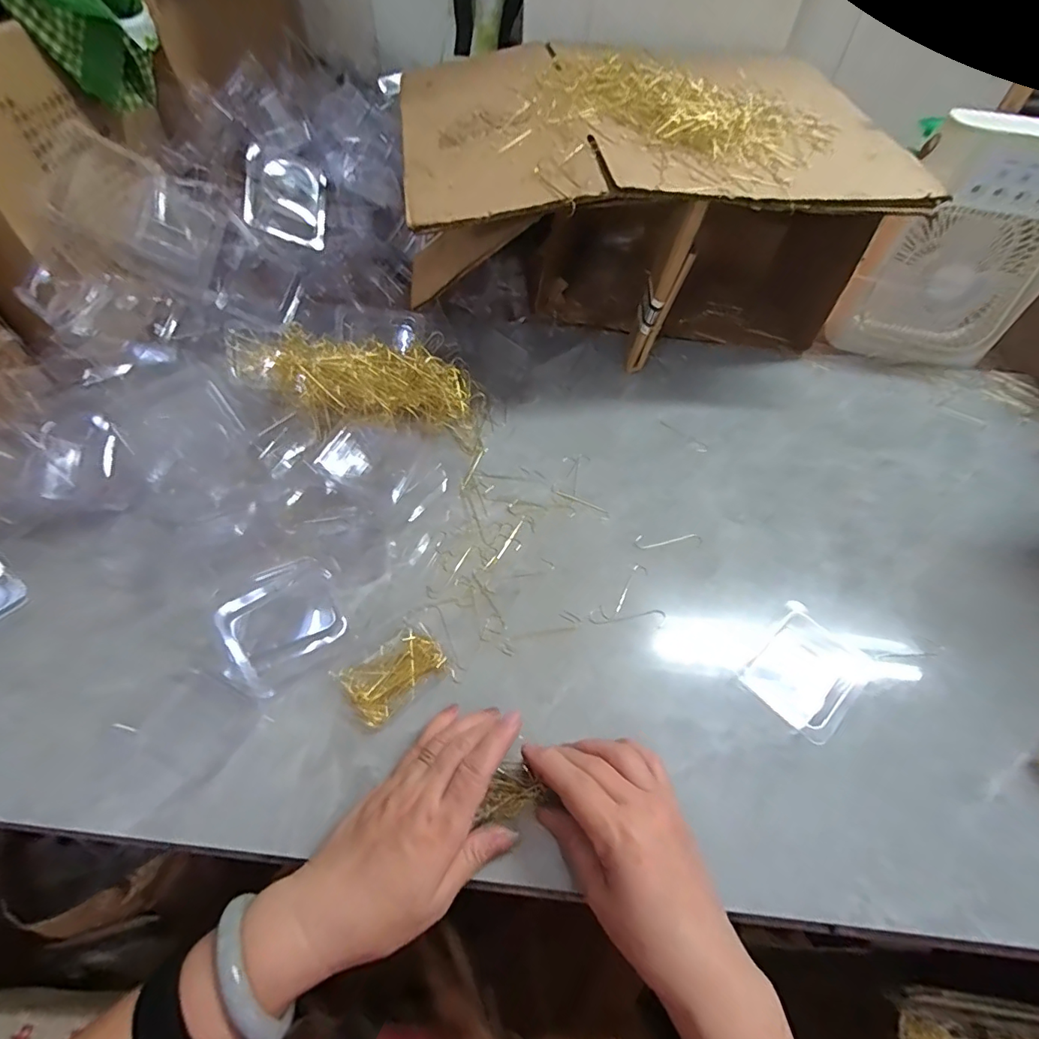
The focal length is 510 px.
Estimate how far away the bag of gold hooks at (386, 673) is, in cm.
37.5
